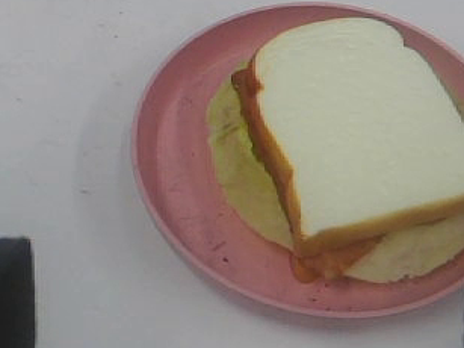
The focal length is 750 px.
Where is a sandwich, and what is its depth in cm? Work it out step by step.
Location: (348, 159)
Edges: (265, 44), (426, 271)
Size in the image = sqrt((426 - 265)^2 + (271 - 44)^2) = 278 px
Actual size ≈ 14.5 cm
Distance = focal length * actual size / size in the image = 750 * 14.5 / 278 = 39.1 cm
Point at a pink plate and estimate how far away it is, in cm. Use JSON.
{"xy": [186, 205], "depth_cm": 40.2}
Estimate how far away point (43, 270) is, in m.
0.38
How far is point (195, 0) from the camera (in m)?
0.52
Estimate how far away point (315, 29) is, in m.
0.43
